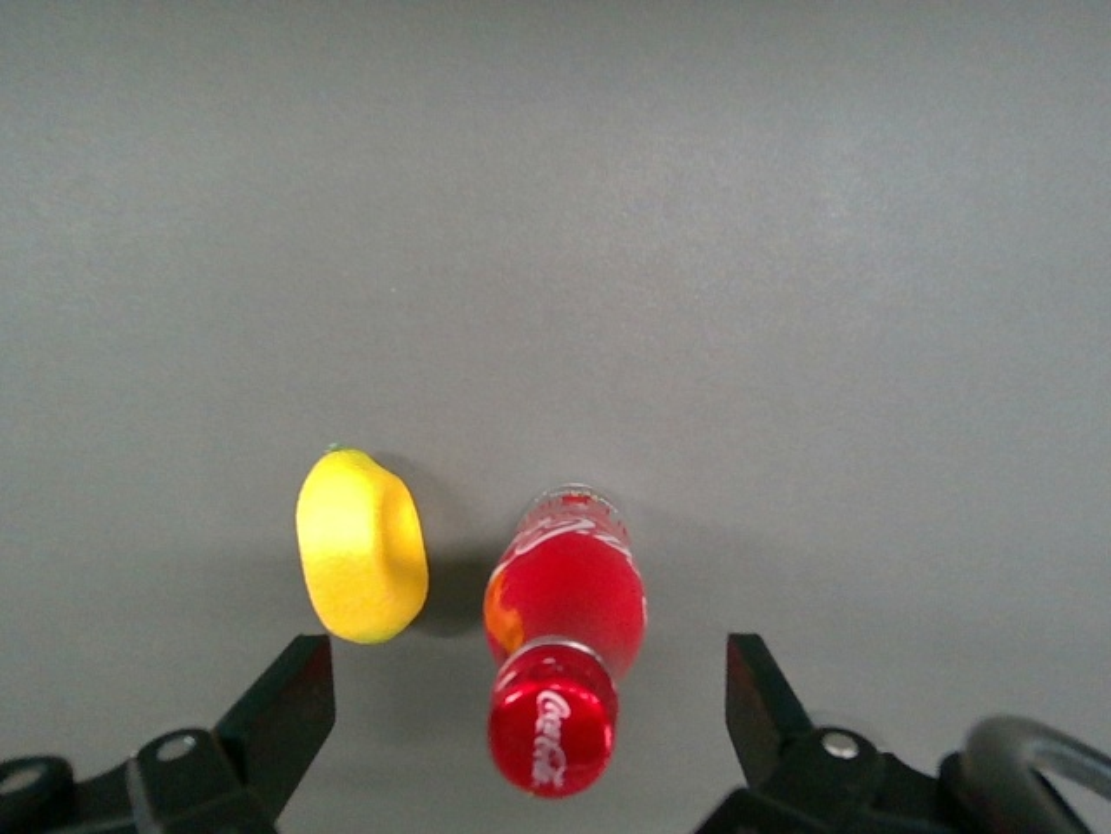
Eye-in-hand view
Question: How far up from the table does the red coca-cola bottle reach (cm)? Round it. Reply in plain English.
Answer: I'd say 18 centimetres.

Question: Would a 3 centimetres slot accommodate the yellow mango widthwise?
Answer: no

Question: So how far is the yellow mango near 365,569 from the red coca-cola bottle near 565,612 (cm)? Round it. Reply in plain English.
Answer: Somewhere around 13 centimetres.

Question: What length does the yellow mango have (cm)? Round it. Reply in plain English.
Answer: Somewhere around 8 centimetres.

